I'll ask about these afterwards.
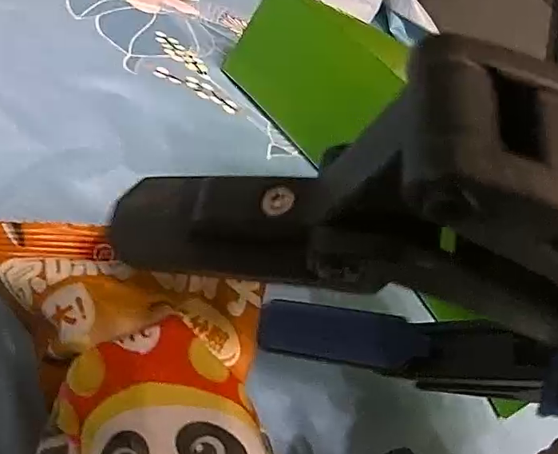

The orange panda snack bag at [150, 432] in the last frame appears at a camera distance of 8.0 centimetres.
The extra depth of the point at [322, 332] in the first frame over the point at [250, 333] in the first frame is 4.7 centimetres.
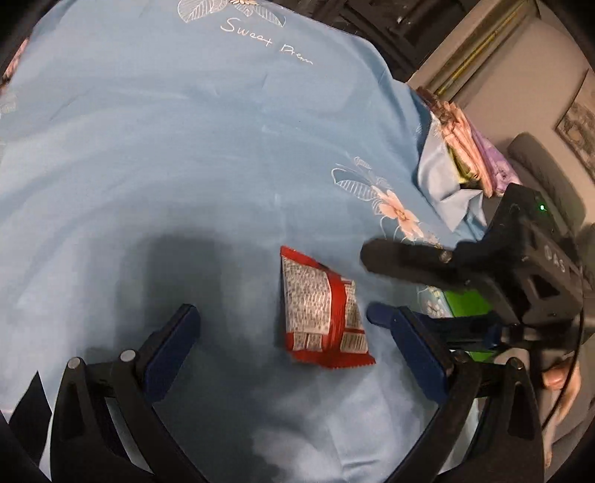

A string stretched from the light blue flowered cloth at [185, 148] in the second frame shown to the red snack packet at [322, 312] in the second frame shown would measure 16.7 centimetres.
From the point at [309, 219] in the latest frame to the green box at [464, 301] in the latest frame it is 22.1 centimetres.
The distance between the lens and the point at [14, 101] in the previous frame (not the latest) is 18.5 centimetres.
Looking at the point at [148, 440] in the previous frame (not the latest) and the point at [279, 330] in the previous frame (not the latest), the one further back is the point at [279, 330] in the previous frame (not the latest).
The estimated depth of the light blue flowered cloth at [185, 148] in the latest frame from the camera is 16.5 centimetres.
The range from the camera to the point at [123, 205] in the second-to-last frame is 8.9 centimetres.
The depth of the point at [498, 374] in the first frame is 13.1 centimetres.
